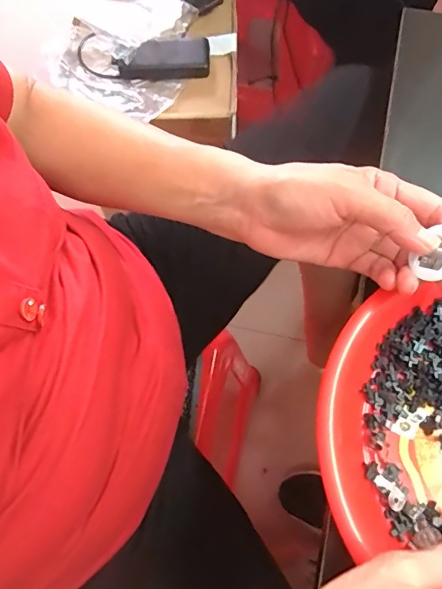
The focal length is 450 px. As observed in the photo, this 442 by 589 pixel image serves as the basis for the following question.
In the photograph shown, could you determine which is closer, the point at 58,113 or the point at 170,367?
the point at 58,113

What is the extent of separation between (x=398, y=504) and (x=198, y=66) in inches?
29.06

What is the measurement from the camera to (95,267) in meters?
0.32

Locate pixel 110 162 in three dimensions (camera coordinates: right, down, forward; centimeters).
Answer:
(-8.0, -9.5, 32.6)

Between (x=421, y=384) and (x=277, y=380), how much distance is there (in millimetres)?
821

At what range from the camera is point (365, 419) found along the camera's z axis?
0.907ft

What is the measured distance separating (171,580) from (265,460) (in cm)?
61.1

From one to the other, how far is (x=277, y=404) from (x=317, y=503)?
23.1 centimetres

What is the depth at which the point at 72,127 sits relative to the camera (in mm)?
332

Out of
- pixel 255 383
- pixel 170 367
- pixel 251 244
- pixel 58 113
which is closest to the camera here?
pixel 251 244

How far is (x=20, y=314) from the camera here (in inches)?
9.72

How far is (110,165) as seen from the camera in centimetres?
32.7

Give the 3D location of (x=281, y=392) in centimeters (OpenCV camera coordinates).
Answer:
(14.3, 23.4, 107.6)

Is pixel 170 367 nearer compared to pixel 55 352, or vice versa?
pixel 55 352

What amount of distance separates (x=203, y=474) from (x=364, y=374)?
0.26 metres

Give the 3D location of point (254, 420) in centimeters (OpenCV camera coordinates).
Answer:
(7.8, 29.2, 104.9)

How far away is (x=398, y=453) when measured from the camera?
270 millimetres

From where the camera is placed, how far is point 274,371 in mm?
1099

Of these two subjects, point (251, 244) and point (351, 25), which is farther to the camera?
point (351, 25)

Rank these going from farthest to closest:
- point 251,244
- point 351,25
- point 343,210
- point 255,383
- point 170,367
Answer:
1. point 255,383
2. point 351,25
3. point 170,367
4. point 251,244
5. point 343,210

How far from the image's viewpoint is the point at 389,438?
10.77 inches

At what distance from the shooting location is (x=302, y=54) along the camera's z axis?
96.5cm

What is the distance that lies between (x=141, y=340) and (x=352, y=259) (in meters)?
0.17
